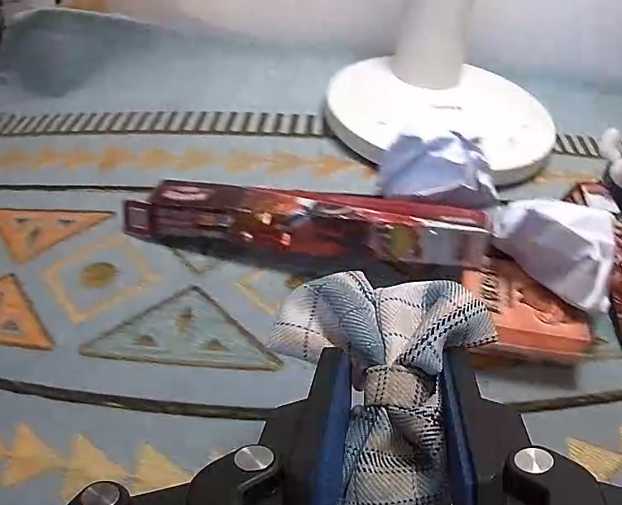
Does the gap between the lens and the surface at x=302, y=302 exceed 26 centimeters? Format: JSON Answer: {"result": false}
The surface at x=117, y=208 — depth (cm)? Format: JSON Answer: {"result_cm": 26.3}
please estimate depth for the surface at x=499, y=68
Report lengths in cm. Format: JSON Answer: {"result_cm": 40.7}
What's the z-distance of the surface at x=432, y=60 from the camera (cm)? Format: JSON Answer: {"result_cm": 32.6}
